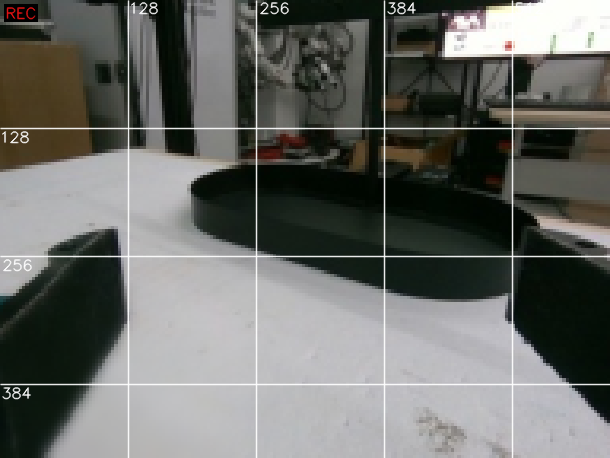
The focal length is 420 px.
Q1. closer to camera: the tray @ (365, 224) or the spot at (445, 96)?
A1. Of the spot at (445, 96) and the tray @ (365, 224), the one nearer the lens is the tray @ (365, 224).

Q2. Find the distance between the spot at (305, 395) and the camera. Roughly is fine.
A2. The spot at (305, 395) has a depth from the camera of 0.2 m.

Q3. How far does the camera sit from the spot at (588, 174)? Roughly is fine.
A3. Judging by eye, the spot at (588, 174) is 1.6 m from the camera.

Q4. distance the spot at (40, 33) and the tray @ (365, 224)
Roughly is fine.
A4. From the spot at (40, 33) to the tray @ (365, 224) it is 2.3 m.

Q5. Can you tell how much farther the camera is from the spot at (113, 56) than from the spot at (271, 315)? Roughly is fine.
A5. From the viewpoint, the spot at (113, 56) is farther than the spot at (271, 315) by approximately 1.9 m.

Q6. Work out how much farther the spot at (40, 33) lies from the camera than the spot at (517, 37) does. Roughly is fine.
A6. Relative to the spot at (517, 37), the spot at (40, 33) is further back by 0.4 m.

